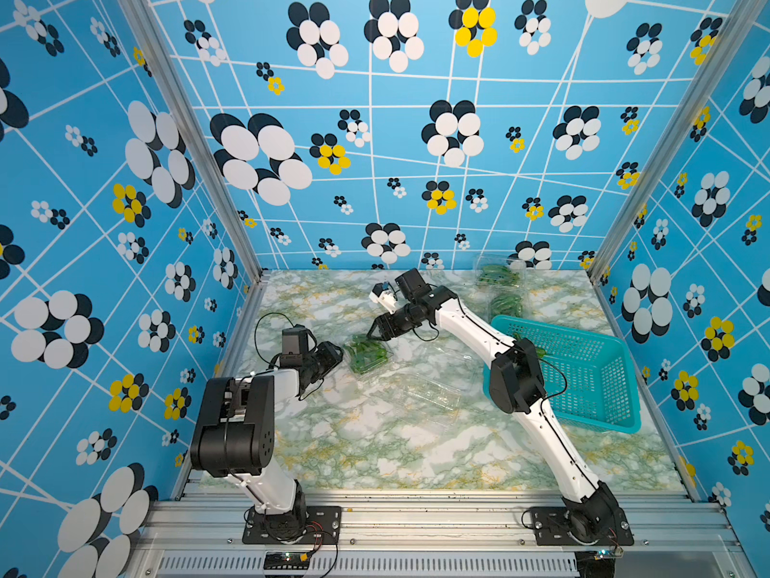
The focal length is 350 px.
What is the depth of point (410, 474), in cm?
82.3
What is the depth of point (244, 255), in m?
1.196
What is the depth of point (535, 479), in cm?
81.3
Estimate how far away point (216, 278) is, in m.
1.047
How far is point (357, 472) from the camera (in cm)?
82.4
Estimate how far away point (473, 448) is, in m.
0.858
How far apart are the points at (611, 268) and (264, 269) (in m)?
1.195
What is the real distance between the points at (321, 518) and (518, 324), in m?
0.673
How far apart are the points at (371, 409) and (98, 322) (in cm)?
59.8
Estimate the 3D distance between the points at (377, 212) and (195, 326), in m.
0.602
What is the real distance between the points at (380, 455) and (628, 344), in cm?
82.2
